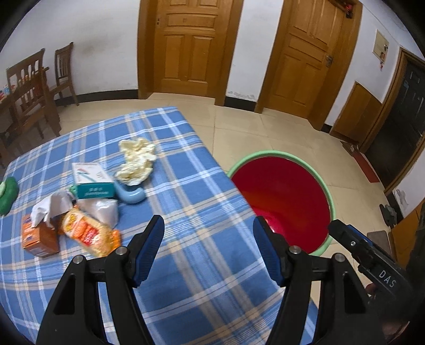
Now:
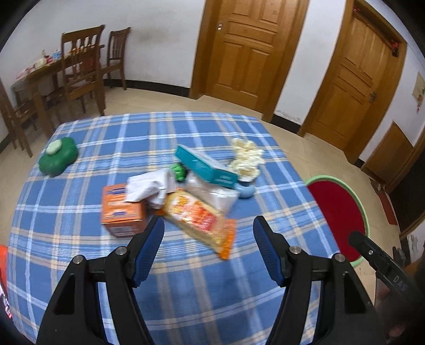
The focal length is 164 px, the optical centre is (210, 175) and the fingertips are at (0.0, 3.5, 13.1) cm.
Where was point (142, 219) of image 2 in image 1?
[40, 240]
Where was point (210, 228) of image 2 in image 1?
[92, 242]
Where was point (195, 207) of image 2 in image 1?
[81, 223]
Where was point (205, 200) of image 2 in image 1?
[91, 214]
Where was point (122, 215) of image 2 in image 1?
[30, 239]
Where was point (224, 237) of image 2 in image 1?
[106, 250]
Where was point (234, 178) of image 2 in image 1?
[108, 187]
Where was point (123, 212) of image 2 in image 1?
[30, 236]
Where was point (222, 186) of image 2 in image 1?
[100, 198]
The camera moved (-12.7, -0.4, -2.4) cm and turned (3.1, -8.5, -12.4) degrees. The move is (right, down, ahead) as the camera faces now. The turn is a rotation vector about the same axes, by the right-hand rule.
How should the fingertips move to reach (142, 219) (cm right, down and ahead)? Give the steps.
Same point in image 1: (40, 240)
Lens distortion: too large to triangulate
Depth by eye ≈ 15.0 cm
Right of the camera ≈ -6.9 cm
Down from the camera ≈ 4.4 cm
From the fingertips = (right, down, depth) - fingertips = (-6.9, 4.4, 15.0) - (0.0, 3.5, 13.1) = (-6.9, 0.9, 1.9) cm
Between the fingers? no
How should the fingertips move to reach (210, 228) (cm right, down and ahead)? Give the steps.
Same point in image 1: (92, 242)
Lens distortion: too large to triangulate
Depth by eye ≈ 17.6 cm
Right of the camera ≈ 0.0 cm
Down from the camera ≈ 5.9 cm
From the fingertips = (right, down, depth) - fingertips = (0.0, 5.9, 17.6) - (0.0, 3.5, 13.1) = (0.0, 2.4, 4.5) cm
Between the fingers? no
